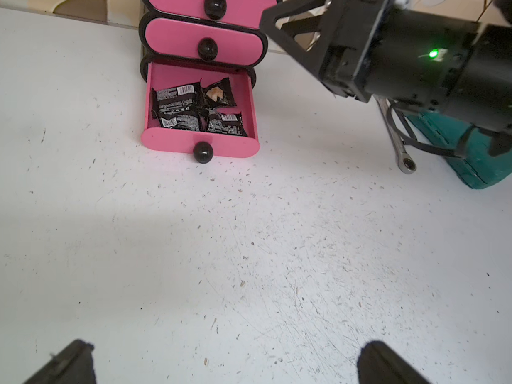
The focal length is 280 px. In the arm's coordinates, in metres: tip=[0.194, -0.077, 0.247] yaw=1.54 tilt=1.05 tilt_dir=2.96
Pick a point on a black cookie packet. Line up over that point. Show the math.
Black cookie packet: pixel (223, 122)
Going straight down, the gripper lands at: (170, 373)
Error right in the image ≈ 0.044 m
Error up in the image ≈ 0.321 m
Image right, in the arm's axes = (cos(yaw), sin(yaw)) = (cos(1.54), sin(1.54)) = (0.031, 1.000)
Image up, in the arm's axes = (-sin(yaw), cos(yaw)) = (-1.000, 0.031)
Move = error right * image right + error up * image up = 0.044 * (0.031, 1.000) + 0.321 * (-1.000, 0.031) = (-0.320, 0.054) m
Target = tip + move = (0.194, -0.077) + (-0.320, 0.054) = (-0.126, -0.023) m
Distance to move = sqrt((-0.320)^2 + 0.054^2) = 0.325 m
Lined up before the move (within 0.02 m)? 0.325 >= 0.02, so no
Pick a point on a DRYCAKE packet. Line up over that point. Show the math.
DRYCAKE packet: pixel (181, 98)
Going straight down, the gripper lands at: (170, 373)
Error right in the image ≈ -0.025 m (measured parallel to the ground, though from here the point appears right of the landing spot)
Error up in the image ≈ 0.344 m
Image right, in the arm's axes = (cos(yaw), sin(yaw)) = (cos(1.54), sin(1.54)) = (0.031, 1.000)
Image up, in the arm's axes = (-sin(yaw), cos(yaw)) = (-1.000, 0.031)
Move = error right * image right + error up * image up = -0.025 * (0.031, 1.000) + 0.344 * (-1.000, 0.031) = (-0.345, -0.014) m
Target = tip + move = (0.194, -0.077) + (-0.345, -0.014) = (-0.151, -0.091) m
Distance to move = sqrt((-0.345)^2 + (-0.014)^2) = 0.345 m
Lined up before the move (within 0.02 m)? 0.345 >= 0.02, so no
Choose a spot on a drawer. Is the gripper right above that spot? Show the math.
Drawer: pixel (176, 36)
Going straight down, the gripper lands at: (170, 373)
Error right in the image ≈ -0.043 m (measured parallel to the ground, though from here the point appears right of the landing spot)
Error up in the image ≈ 0.394 m
Image right, in the arm's axes = (cos(yaw), sin(yaw)) = (cos(1.54), sin(1.54)) = (0.031, 1.000)
Image up, in the arm's axes = (-sin(yaw), cos(yaw)) = (-1.000, 0.031)
Move = error right * image right + error up * image up = -0.043 * (0.031, 1.000) + 0.394 * (-1.000, 0.031) = (-0.395, -0.031) m
Target = tip + move = (0.194, -0.077) + (-0.395, -0.031) = (-0.201, -0.108) m
Distance to move = sqrt((-0.395)^2 + (-0.031)^2) = 0.396 m
Lined up (within 0.02 m)? 0.396 >= 0.02, so no
